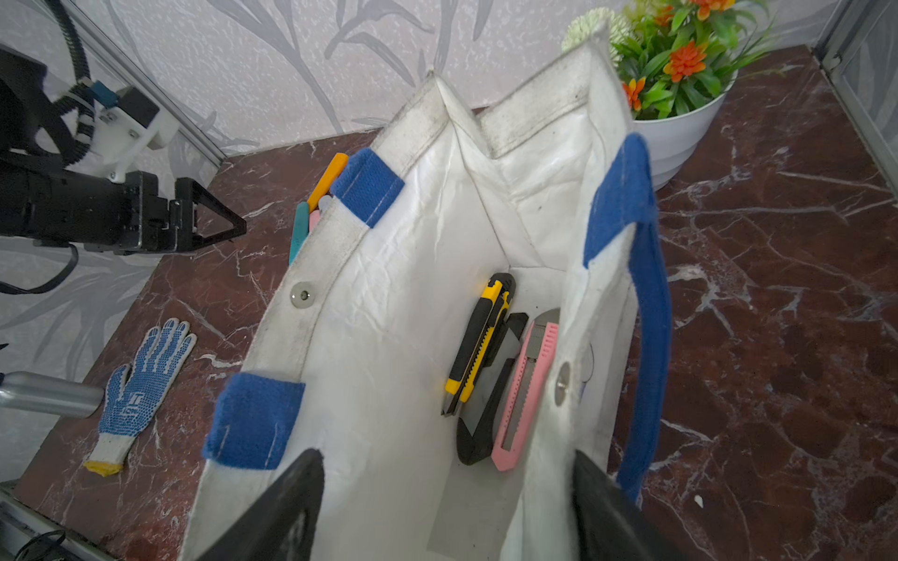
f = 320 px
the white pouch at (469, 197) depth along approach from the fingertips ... 0.205 m
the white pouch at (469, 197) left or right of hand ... right
